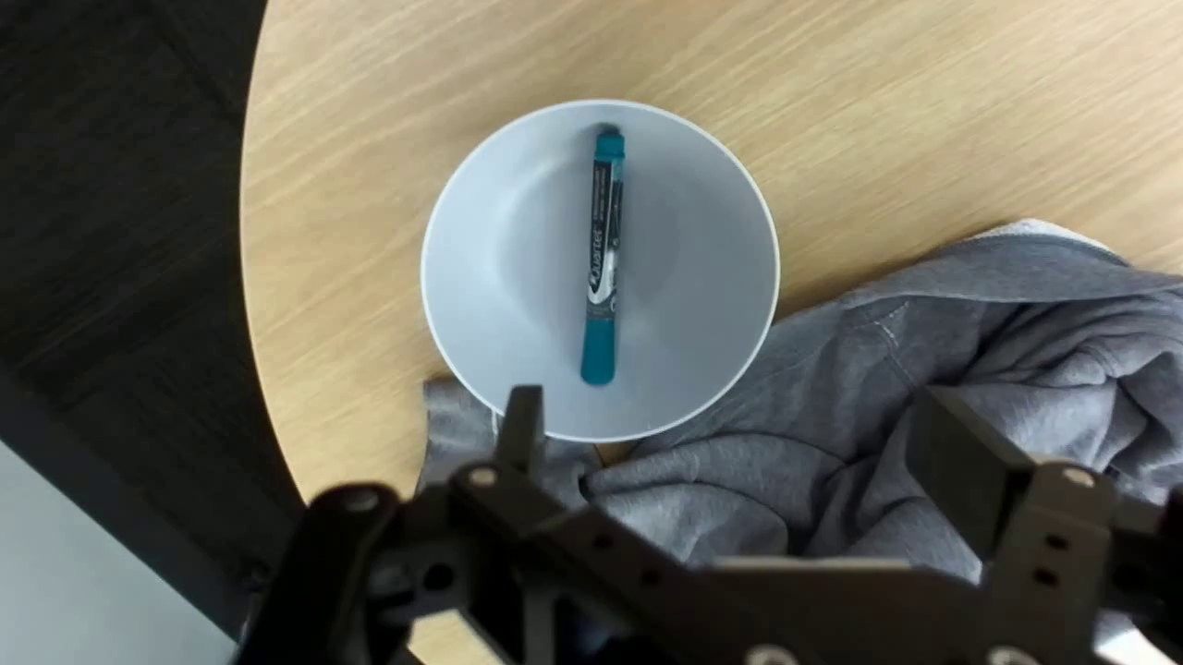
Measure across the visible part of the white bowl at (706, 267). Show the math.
Actual size ≈ 17.0 cm
Edges: (437, 200), (764, 340)
Apparent size = √((764 - 437)² + (340 - 200)²) = 356 px
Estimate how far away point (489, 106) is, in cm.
34.5
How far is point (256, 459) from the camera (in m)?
1.26
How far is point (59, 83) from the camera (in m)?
0.99
